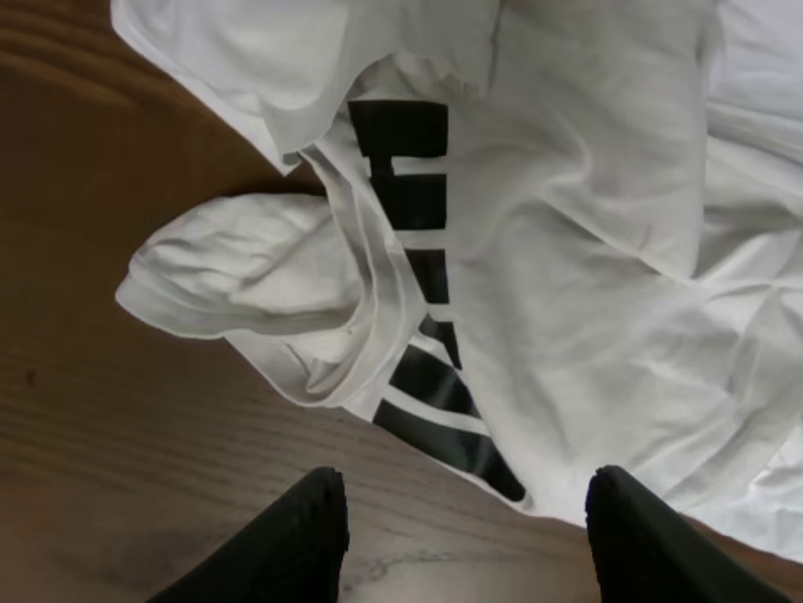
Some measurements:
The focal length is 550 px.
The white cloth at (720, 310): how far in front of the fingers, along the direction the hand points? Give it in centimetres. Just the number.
17.2

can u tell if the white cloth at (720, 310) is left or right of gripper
right

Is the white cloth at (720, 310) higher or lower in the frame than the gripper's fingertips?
higher

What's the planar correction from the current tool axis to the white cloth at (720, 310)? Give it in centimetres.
right by 12.6, down by 5.1

